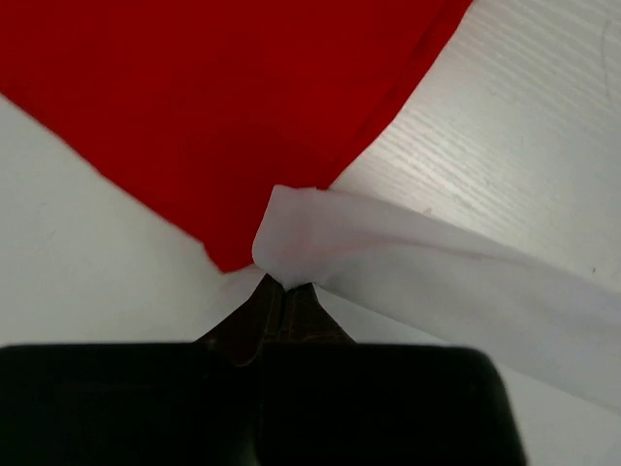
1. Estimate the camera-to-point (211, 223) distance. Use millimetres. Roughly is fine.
199 mm.
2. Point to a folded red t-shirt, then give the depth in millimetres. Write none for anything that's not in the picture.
(213, 107), 189 mm
